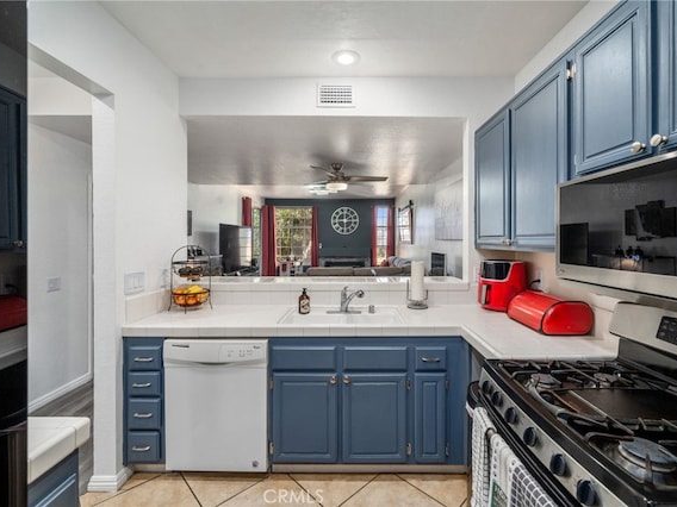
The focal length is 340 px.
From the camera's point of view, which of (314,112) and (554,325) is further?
(314,112)

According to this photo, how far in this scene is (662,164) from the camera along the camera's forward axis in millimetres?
883

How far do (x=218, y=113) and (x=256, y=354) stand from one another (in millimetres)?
1721

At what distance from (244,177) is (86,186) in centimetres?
249

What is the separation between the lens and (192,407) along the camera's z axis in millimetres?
1863

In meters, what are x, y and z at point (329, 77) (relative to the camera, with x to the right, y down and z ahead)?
(-0.06, -1.25, 2.42)

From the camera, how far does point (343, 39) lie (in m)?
1.99

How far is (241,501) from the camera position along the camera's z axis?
1.75 meters

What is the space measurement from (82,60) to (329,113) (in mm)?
1389

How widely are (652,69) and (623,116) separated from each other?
0.49 ft

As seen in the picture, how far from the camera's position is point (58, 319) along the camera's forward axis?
2.89 metres

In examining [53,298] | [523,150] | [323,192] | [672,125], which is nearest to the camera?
[672,125]

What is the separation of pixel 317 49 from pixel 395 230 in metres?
7.02

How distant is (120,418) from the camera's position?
75.0 inches

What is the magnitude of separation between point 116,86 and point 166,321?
4.33 feet

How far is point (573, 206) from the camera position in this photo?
129 cm

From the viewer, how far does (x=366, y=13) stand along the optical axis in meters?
1.77

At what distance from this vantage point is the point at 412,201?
6.99 meters

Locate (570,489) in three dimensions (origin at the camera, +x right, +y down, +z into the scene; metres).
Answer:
(0.55, 0.56, 0.79)

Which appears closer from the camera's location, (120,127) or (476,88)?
(120,127)

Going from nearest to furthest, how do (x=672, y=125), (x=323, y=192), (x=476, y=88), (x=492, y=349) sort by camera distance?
1. (x=672, y=125)
2. (x=492, y=349)
3. (x=476, y=88)
4. (x=323, y=192)

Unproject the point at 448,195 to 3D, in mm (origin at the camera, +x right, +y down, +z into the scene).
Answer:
(1517, -790, 4611)

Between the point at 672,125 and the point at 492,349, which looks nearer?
the point at 672,125
